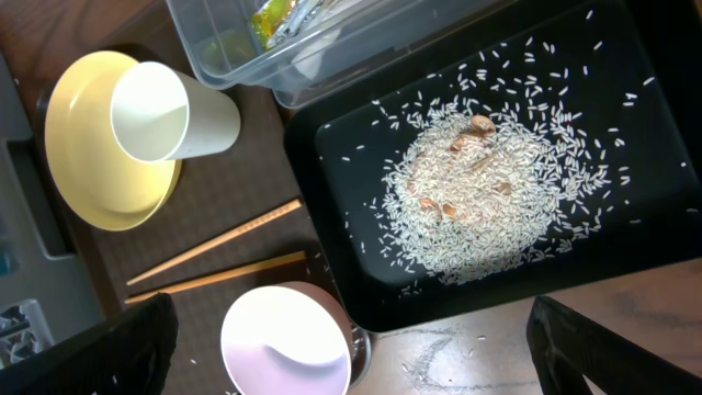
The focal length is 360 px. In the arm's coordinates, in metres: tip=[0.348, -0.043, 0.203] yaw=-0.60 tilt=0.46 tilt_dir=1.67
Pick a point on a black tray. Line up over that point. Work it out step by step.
Black tray: at (647, 31)
Spot straight below the gripper: (425, 218)
Error right in the picture ≈ 0.142 m
Error up in the picture ≈ 0.134 m
Picture right, in the arm's axes = (cos(yaw), sin(yaw)) = (cos(-0.60), sin(-0.60)) = (0.825, -0.565)
Picture up, in the arm's axes = (-sin(yaw), cos(yaw)) = (0.565, 0.825)
Move = error right × picture right + error up × picture up = 0.142 × (0.825, -0.565) + 0.134 × (0.565, 0.825) = (0.193, 0.030) m
Goal = tip + move = (0.348, -0.043) + (0.193, 0.030) = (0.541, -0.013) m
Distance to move = √(0.193² + 0.030²) = 0.195 m
Lined up before the move (within 0.02 m)? 0.195 ≥ 0.02, so no
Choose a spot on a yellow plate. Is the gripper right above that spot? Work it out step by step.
Yellow plate: at (115, 188)
Spot straight below the gripper: (425, 218)
Error right in the picture ≈ -0.336 m
Error up in the picture ≈ 0.017 m
Picture right, in the arm's axes = (cos(yaw), sin(yaw)) = (cos(-0.60), sin(-0.60)) = (0.825, -0.565)
Picture up, in the arm's axes = (-sin(yaw), cos(yaw)) = (0.565, 0.825)
Move = error right × picture right + error up × picture up = -0.336 × (0.825, -0.565) + 0.017 × (0.565, 0.825) = (-0.268, 0.204) m
Goal = tip + move = (0.348, -0.043) + (-0.268, 0.204) = (0.080, 0.161) m
Distance to move = √((-0.268)² + 0.204²) = 0.337 m
Lined up (within 0.02 m)? 0.337 ≥ 0.02, so no
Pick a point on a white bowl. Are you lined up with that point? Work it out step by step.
White bowl: at (286, 328)
Spot straight below the gripper: (425, 218)
Error right in the picture ≈ -0.127 m
Error up in the picture ≈ -0.112 m
Picture right, in the arm's axes = (cos(yaw), sin(yaw)) = (cos(-0.60), sin(-0.60)) = (0.825, -0.565)
Picture up, in the arm's axes = (-sin(yaw), cos(yaw)) = (0.565, 0.825)
Move = error right × picture right + error up × picture up = -0.127 × (0.825, -0.565) + (-0.112) × (0.565, 0.825) = (-0.168, -0.021) m
Goal = tip + move = (0.348, -0.043) + (-0.168, -0.021) = (0.180, -0.064) m
Distance to move = √((-0.168)² + (-0.021)²) = 0.169 m
Lined up (within 0.02 m)? 0.169 ≥ 0.02, so no
